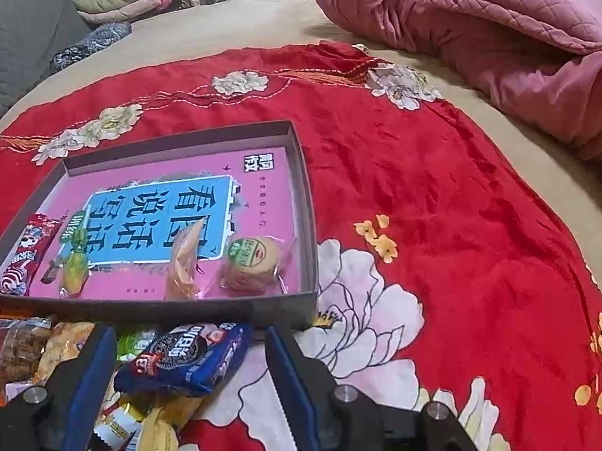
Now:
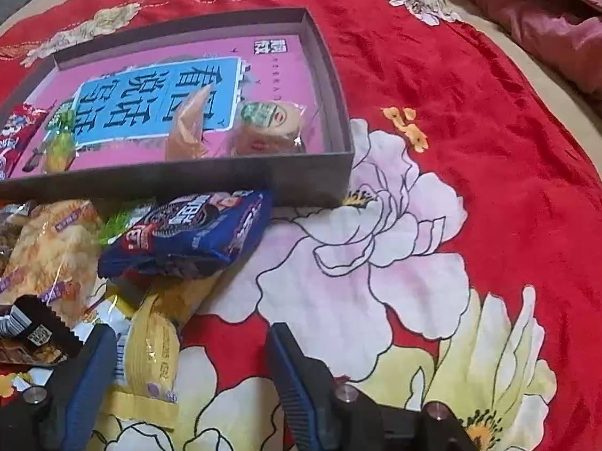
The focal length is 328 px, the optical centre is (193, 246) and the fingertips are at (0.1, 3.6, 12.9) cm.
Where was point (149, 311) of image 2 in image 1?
[154, 420]
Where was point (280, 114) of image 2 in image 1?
[261, 251]
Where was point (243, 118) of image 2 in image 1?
[229, 255]
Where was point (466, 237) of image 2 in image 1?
[422, 342]
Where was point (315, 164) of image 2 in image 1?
[287, 299]
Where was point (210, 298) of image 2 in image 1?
[202, 407]
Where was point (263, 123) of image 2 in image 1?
[246, 262]
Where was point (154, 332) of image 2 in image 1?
[158, 435]
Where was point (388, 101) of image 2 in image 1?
[363, 214]
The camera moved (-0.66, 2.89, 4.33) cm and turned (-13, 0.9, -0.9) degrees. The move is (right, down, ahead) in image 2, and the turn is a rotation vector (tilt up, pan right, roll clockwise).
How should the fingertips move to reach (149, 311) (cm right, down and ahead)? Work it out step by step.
Same point in image 1: (154, 420)
Lens distortion: too large to triangulate
Estimated depth: about 13.2 cm
Right of the camera = (x - centre x) * depth / focal length = (149 - 193) * 13.2 / 328 = -1.8 cm
Down from the camera = (y - centre y) * depth / focal length = (311 - 246) * 13.2 / 328 = 2.6 cm
Offset = (right, down, depth) - fingertips = (-1.8, 2.6, 13.2) - (0.1, 3.6, 12.9) = (-1.9, -1.0, 0.3) cm
Would the fingertips close on that exact spot? maybe
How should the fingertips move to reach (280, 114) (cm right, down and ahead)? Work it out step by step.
Same point in image 1: (261, 251)
Lens distortion: too large to triangulate
Estimated depth: about 16.7 cm
Right of the camera: about 4.8 cm
Down from the camera: about -7.3 cm
Offset = (right, down, depth) - fingertips = (4.8, -7.3, 16.7) - (0.1, 3.6, 12.9) = (4.7, -10.9, 3.8) cm
Would the fingertips close on that exact spot? no
